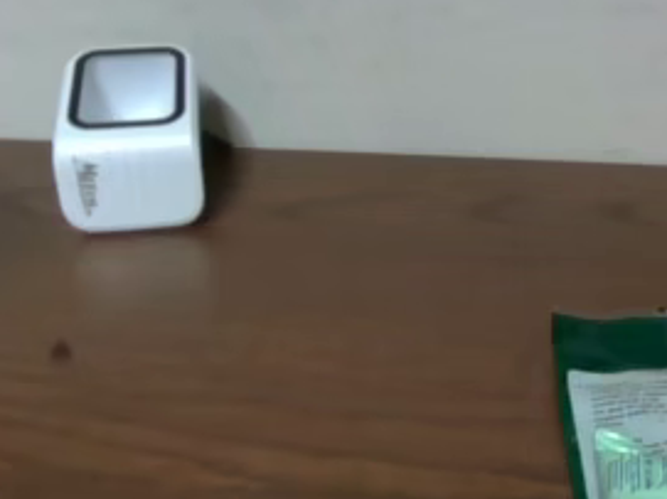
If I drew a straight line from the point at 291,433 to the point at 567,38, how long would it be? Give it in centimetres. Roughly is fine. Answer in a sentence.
A string stretched from the point at 291,433 to the point at 567,38 would measure 35 centimeters.
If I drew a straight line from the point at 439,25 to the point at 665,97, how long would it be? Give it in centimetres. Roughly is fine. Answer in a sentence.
A string stretched from the point at 439,25 to the point at 665,97 would measure 17 centimeters.
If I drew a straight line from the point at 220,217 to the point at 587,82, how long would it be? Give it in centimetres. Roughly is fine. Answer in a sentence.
A string stretched from the point at 220,217 to the point at 587,82 would measure 27 centimeters.
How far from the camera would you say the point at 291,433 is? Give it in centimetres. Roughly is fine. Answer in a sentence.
The camera sees the point at 291,433 at a depth of 36 centimeters.
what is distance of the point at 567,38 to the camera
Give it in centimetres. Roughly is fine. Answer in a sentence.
Looking through the camera, the point at 567,38 is about 55 centimeters away.
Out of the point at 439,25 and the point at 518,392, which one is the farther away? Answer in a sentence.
Of the point at 439,25 and the point at 518,392, the camera is farther from the point at 439,25.
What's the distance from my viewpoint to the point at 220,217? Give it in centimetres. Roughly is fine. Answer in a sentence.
In camera coordinates, the point at 220,217 has a depth of 54 centimeters.
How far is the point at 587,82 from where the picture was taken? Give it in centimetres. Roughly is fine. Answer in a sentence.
The range from the camera to the point at 587,82 is 56 centimeters.
